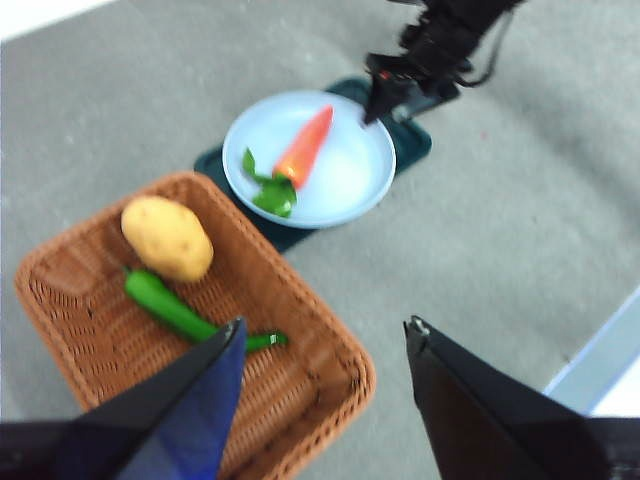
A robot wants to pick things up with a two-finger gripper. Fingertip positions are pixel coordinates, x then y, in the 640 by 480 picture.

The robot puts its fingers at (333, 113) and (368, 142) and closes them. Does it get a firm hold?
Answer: No

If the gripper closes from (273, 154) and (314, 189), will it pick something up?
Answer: Yes

